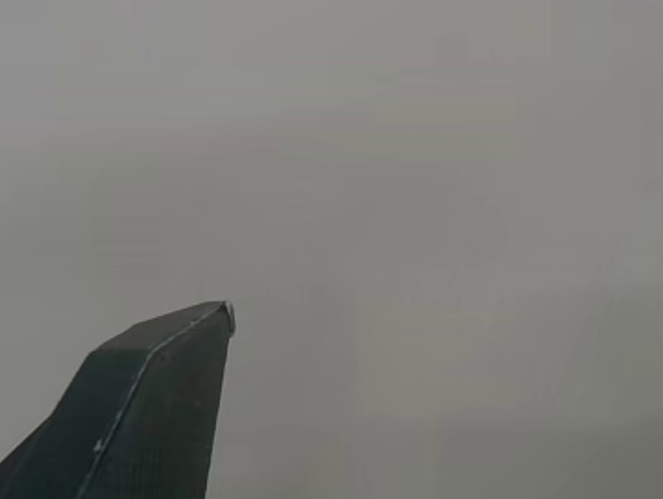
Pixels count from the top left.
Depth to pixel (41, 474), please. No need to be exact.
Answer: 60 mm
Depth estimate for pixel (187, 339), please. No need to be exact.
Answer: 82 mm
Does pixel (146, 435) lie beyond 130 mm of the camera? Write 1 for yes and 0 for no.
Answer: 0
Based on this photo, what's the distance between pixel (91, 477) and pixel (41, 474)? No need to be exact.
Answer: 4 mm
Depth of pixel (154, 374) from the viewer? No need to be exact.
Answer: 73 mm
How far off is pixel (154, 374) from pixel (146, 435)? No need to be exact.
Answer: 6 mm
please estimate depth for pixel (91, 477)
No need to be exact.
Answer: 60 mm
